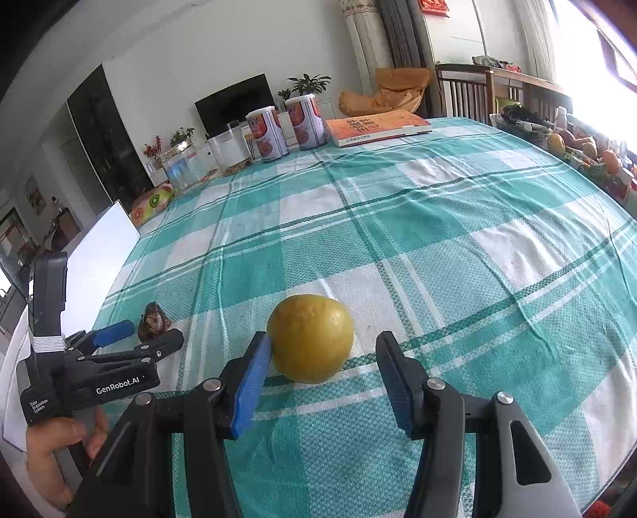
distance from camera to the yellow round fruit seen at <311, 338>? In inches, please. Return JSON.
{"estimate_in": 4}
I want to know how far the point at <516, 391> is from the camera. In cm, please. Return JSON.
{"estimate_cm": 10}
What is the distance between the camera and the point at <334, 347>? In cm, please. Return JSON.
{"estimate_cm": 10}
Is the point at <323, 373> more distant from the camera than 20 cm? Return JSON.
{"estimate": false}
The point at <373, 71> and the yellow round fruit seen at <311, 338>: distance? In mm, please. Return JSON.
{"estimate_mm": 2797}
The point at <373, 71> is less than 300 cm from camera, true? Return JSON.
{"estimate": true}
